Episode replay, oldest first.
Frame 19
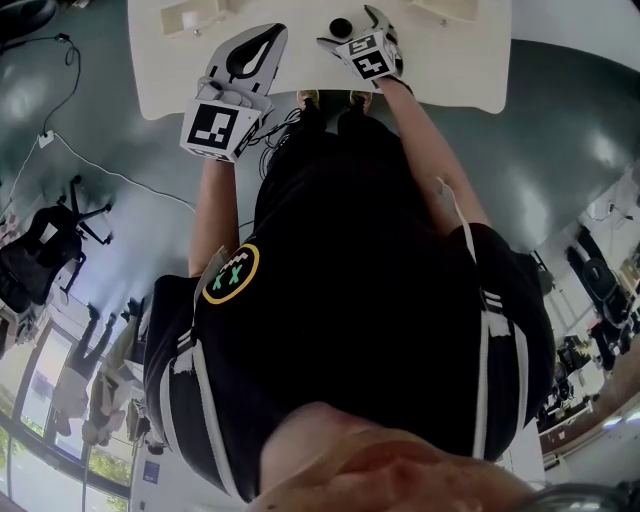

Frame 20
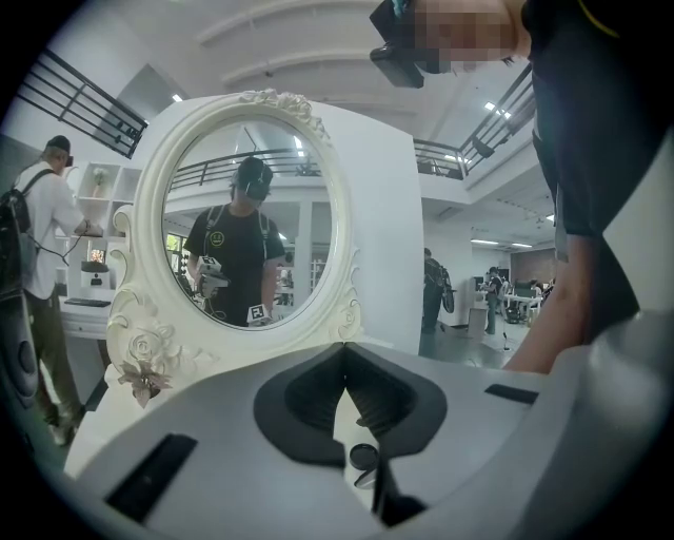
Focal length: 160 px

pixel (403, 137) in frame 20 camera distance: 94.5cm
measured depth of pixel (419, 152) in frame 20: 288.9cm
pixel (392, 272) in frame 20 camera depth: 87.6cm
